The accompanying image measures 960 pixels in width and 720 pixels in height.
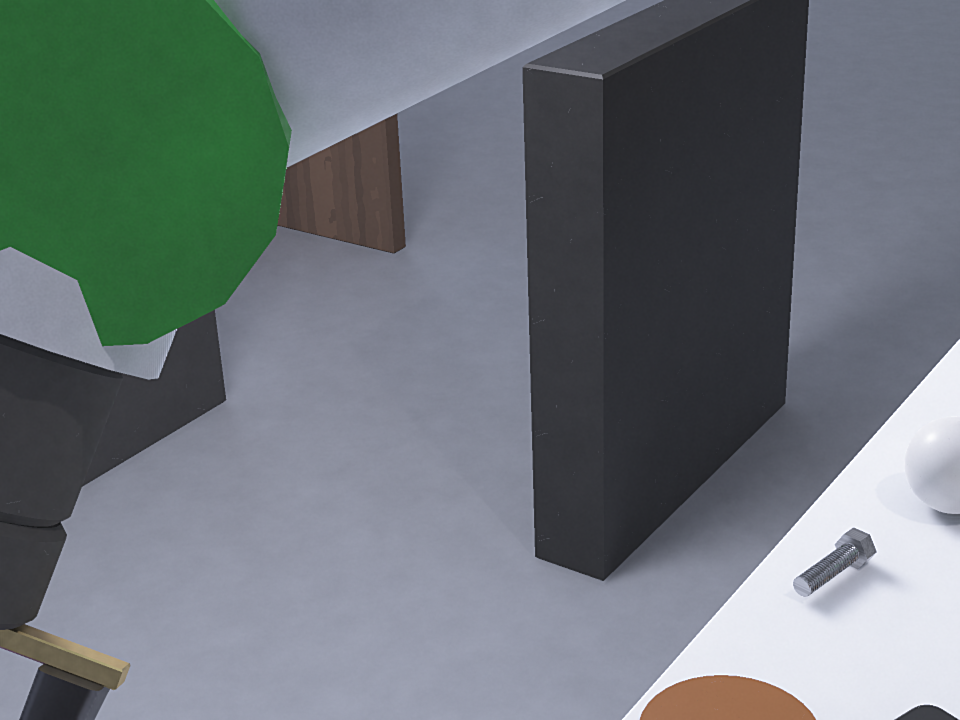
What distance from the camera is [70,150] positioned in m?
0.370

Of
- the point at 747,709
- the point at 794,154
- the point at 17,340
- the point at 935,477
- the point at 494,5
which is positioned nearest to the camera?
the point at 494,5

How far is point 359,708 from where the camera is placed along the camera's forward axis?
191.0 centimetres

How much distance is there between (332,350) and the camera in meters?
2.814

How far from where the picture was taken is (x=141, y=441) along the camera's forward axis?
8.189 feet

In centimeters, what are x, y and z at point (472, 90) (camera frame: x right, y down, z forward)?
(-2.1, -74.4, 423.1)

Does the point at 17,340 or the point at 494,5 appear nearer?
the point at 494,5

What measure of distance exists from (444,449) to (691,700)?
68.10 inches

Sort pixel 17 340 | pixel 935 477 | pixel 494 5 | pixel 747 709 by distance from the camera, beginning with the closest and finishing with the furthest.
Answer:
1. pixel 494 5
2. pixel 17 340
3. pixel 747 709
4. pixel 935 477

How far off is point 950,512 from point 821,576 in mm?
109

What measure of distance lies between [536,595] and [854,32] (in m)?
3.015

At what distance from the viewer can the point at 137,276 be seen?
15.17 inches

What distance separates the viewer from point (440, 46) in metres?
0.365

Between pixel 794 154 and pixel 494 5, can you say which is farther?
pixel 794 154

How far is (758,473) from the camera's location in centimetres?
237.3

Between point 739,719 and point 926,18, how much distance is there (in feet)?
14.283

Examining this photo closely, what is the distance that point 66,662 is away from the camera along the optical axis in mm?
413

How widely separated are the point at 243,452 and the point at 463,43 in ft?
7.125

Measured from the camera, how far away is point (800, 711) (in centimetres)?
74.3

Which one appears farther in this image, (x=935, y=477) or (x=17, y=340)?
(x=935, y=477)

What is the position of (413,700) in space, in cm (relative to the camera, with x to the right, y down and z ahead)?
(-8.3, 42.6, 191.9)

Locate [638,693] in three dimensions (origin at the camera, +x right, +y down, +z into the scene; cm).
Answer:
(19.8, 41.7, 191.5)

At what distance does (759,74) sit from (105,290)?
6.203ft
